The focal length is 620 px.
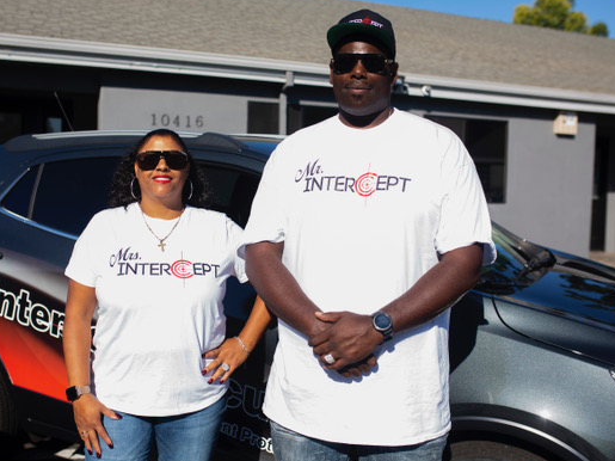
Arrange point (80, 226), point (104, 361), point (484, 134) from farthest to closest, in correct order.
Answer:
point (484, 134) → point (80, 226) → point (104, 361)

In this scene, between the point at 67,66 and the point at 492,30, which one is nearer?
the point at 67,66

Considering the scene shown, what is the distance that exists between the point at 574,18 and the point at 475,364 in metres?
36.9

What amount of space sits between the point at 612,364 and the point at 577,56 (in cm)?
1262

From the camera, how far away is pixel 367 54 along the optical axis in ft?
5.87

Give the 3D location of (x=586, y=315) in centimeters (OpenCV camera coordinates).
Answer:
(102, 31, 231)

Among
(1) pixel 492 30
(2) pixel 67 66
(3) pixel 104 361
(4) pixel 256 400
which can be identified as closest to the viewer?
(3) pixel 104 361

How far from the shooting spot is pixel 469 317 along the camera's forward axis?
87.6 inches

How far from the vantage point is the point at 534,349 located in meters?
2.11

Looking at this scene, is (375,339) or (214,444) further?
(214,444)

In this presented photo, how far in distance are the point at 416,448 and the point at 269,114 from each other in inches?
292

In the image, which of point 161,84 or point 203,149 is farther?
point 161,84

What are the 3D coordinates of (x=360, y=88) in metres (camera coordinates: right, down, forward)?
(0.15, -0.41, 1.78)

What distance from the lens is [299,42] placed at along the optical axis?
32.0 feet

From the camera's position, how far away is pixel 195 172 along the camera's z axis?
2284 millimetres

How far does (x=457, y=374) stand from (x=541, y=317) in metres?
0.36

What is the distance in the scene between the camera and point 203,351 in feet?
6.71

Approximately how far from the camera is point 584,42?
14.9 m

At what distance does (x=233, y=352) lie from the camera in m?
2.09

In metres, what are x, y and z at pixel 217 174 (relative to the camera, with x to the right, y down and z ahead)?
(-0.41, -0.26, 2.84)

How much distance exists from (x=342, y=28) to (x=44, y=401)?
6.98 ft

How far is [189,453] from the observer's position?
6.53 ft

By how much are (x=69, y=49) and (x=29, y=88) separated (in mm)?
952
